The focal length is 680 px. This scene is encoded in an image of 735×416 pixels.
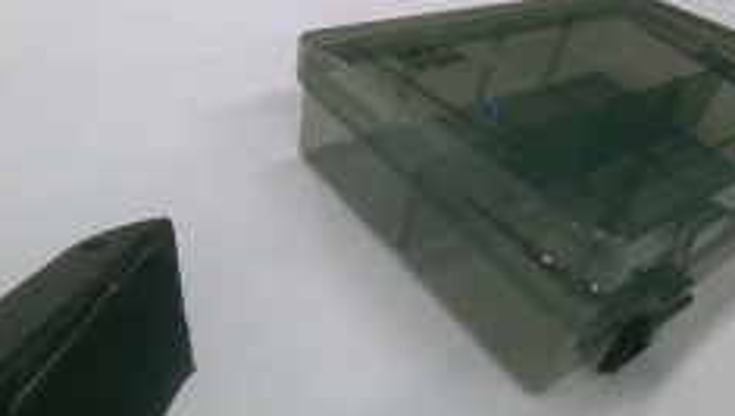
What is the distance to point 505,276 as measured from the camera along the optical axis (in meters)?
0.179

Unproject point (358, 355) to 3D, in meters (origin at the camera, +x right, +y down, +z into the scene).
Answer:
(-0.002, 0.041, 0.193)

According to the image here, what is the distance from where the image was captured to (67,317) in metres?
0.070

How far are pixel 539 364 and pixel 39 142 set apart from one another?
0.178m

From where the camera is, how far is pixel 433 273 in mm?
211

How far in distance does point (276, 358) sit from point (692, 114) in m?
0.230

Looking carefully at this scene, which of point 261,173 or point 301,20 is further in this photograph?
point 301,20

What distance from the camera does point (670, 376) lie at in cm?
20.5

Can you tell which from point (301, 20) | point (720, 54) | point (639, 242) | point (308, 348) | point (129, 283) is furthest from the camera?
point (301, 20)

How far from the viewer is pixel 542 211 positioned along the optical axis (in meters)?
0.168

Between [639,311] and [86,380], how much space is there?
15.2 centimetres

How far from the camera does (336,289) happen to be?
21.0cm

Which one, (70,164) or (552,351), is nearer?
(552,351)

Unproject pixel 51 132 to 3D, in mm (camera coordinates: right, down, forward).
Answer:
(-107, -26, 242)

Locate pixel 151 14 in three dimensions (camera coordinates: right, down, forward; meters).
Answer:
(-0.097, -0.088, 0.316)

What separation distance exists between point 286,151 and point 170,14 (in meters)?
0.110

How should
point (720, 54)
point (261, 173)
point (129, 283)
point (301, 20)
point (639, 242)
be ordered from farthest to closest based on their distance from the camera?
point (301, 20) → point (720, 54) → point (261, 173) → point (639, 242) → point (129, 283)

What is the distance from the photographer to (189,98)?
0.272 meters

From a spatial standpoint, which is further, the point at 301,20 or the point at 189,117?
the point at 301,20

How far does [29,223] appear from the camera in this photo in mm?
209

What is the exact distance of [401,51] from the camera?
0.840 ft

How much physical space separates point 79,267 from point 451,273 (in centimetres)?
13.6
